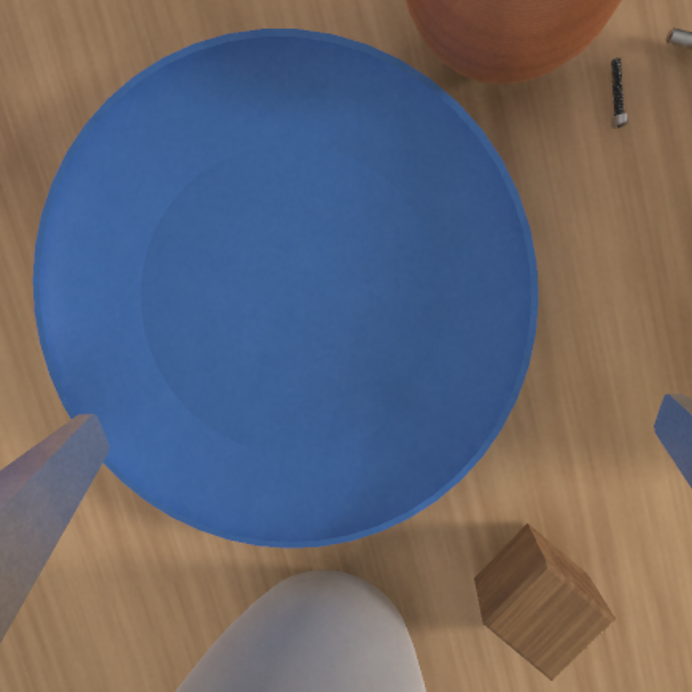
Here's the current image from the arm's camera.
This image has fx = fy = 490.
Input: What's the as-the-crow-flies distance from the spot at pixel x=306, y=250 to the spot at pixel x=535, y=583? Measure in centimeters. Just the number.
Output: 12.9
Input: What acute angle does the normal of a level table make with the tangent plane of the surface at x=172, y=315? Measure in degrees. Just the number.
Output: 90
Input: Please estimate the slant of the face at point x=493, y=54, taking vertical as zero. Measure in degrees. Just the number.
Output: 13
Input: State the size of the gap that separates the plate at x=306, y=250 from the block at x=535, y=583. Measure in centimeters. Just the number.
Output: 3.3
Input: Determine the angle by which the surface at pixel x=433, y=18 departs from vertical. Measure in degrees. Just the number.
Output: 13
